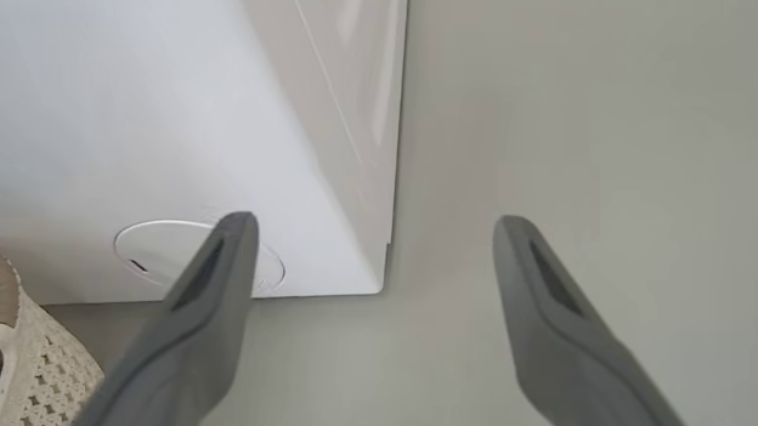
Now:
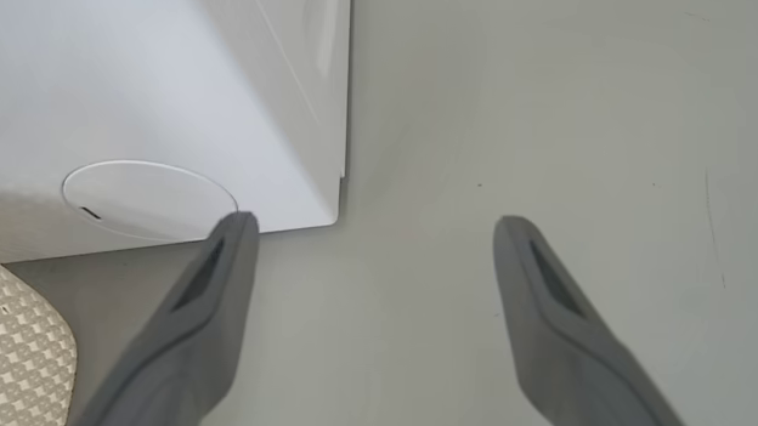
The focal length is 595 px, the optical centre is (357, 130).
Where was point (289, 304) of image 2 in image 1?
[329, 372]
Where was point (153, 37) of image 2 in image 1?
[227, 108]
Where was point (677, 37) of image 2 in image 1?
[738, 122]
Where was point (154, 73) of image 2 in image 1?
[222, 141]
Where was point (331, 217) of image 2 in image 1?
[376, 285]
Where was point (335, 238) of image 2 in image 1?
[380, 306]
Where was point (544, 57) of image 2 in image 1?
[600, 134]
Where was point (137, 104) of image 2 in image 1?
[201, 169]
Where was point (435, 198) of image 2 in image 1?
[483, 273]
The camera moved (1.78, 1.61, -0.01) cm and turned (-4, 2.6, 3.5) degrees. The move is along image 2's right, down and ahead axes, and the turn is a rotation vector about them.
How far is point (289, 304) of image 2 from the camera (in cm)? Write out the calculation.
In image 1: (329, 372)
Lens distortion: small
With the camera's turn undone = (329, 372) rotated by (4, -2.6, -3.5) degrees = (316, 327)
Parallax in x = 316 - 289 = 27 px
Pixels from centre = 316 - 357 = -41 px
Depth = (focal length * move right - pixels from centre * move ahead) / parallax = (595 * 1.78 - (-41) * (-0.01)) / 27 = (1059.1 - 0.41) / 27 = 1058.69 / 27 = 39.2 cm
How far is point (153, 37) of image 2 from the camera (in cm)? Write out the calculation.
In image 1: (227, 108)
Lens distortion: small
With the camera's turn undone = (227, 108) rotated by (4, -2.6, -3.5) degrees = (195, 75)
Parallax in x = 195 - 153 = 42 px
Pixels from centre = 195 - 357 = -162 px
Depth = (focal length * move right - pixels from centre * move ahead) / parallax = (595 * 1.78 - (-162) * (-0.01)) / 42 = (1059.1 - 1.62) / 42 = 1057.48 / 42 = 25.2 cm
